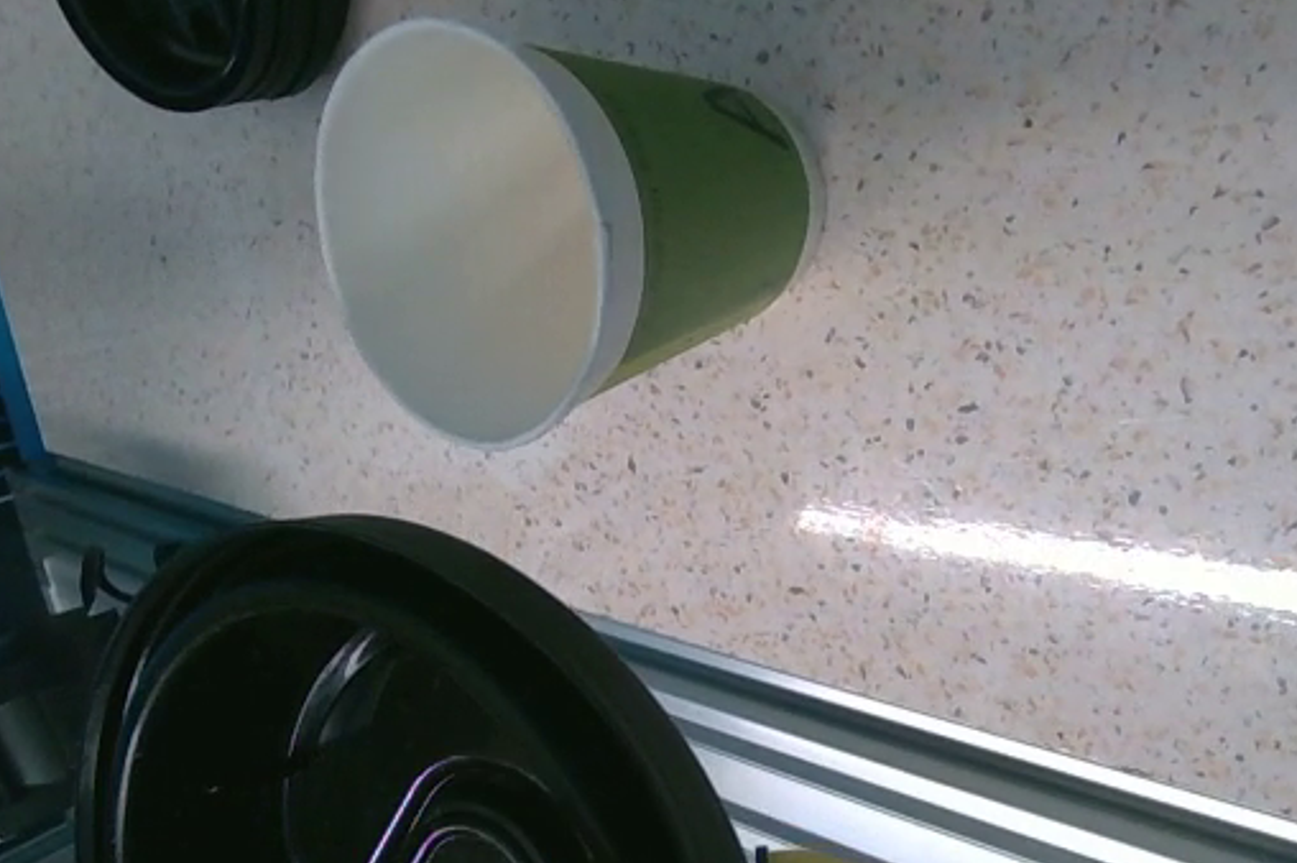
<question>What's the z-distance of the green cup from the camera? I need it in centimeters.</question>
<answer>about 28.1 cm</answer>
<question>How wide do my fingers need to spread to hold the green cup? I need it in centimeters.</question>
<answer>about 11.4 cm</answer>
